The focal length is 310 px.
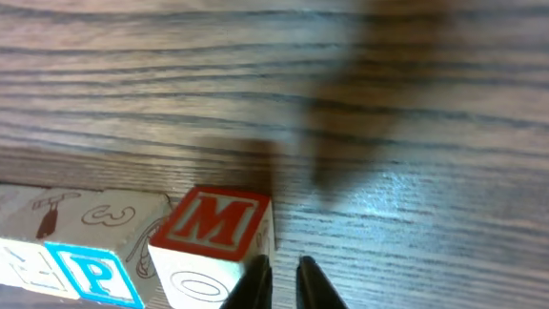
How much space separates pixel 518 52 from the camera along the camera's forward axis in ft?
0.222

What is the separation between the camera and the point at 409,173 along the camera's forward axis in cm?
9.0

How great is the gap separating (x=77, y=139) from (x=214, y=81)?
65 millimetres

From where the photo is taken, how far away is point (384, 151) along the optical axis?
8.8cm

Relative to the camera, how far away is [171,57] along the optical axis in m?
0.091

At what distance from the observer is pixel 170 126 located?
103 millimetres

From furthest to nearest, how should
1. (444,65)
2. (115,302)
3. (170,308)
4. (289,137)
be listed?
1. (170,308)
2. (115,302)
3. (289,137)
4. (444,65)

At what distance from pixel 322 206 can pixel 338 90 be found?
41mm

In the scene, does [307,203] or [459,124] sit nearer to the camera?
[459,124]

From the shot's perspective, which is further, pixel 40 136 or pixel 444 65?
pixel 40 136

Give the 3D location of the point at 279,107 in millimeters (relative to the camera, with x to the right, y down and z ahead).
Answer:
(2, -14, 90)

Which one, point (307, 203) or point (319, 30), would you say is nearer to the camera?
point (319, 30)

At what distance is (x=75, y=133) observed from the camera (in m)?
0.117

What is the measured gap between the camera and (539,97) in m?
0.071

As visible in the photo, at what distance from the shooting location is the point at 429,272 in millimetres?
107

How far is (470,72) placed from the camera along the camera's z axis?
0.237 ft

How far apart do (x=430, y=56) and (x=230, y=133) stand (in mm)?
60

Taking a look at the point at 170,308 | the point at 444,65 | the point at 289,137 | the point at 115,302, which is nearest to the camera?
the point at 444,65

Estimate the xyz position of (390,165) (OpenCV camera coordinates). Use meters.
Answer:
(0.034, 0.003, 0.090)

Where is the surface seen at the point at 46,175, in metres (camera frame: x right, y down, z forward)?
(-0.098, 0.009, 0.134)

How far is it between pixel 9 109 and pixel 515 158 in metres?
0.170

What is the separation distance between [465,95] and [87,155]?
0.130 metres

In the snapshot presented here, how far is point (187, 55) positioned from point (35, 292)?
20.9cm
